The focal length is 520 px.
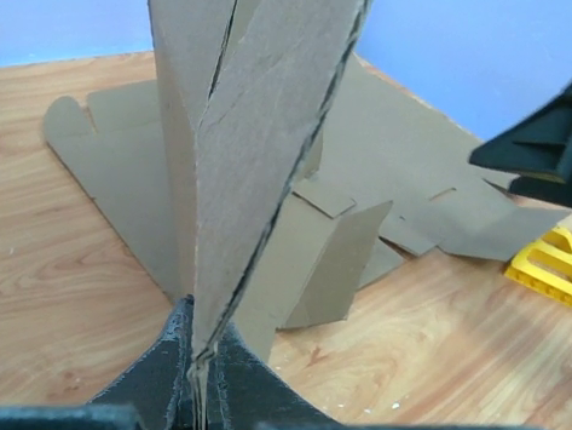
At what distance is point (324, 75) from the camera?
0.278ft

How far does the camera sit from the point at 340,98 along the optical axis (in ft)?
2.587

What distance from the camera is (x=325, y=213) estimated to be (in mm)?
576

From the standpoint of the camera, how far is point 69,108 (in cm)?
57.1

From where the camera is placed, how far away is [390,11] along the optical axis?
949mm

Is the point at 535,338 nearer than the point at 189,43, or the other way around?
the point at 189,43

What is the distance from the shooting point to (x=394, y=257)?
0.558 metres

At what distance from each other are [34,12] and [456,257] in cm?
56.6

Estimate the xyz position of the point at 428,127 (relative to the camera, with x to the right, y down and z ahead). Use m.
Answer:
(0.200, -0.124, 0.799)

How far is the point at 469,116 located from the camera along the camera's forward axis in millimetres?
894

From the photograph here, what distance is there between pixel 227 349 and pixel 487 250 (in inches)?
22.13

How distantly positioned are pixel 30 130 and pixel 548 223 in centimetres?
60.1

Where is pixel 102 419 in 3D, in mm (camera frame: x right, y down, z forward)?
(-12, 13, 32)

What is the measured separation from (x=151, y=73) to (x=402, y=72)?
0.464 meters

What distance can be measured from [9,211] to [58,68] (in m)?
0.273

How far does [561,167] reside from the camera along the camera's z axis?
0.411 meters

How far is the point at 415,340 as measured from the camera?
0.478 m

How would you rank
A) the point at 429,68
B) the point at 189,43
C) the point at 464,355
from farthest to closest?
the point at 429,68
the point at 464,355
the point at 189,43

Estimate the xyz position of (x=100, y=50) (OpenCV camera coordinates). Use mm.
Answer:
(-254, -225, 699)

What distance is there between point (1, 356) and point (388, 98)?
658 mm

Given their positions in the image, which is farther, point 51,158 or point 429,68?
point 429,68

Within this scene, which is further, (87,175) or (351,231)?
(351,231)

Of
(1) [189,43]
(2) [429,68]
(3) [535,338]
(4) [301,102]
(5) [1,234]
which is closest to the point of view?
(4) [301,102]
